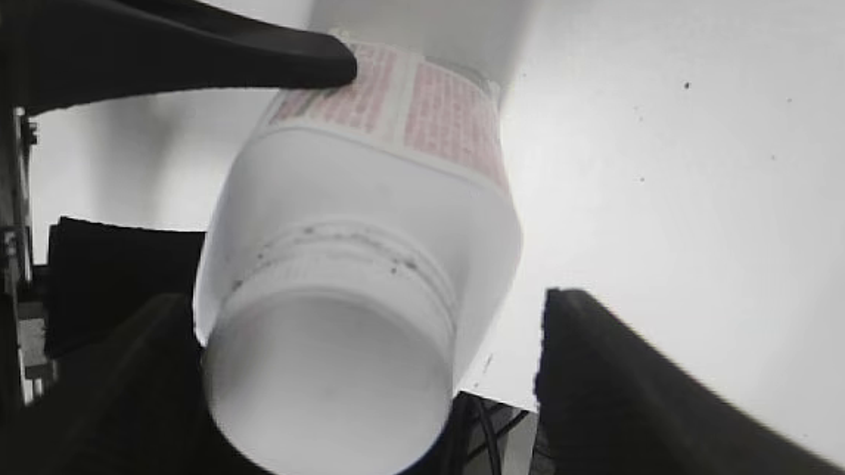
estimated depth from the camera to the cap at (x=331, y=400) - 11.1 cm
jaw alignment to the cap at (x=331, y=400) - left 0.6 cm, down 0.1 cm
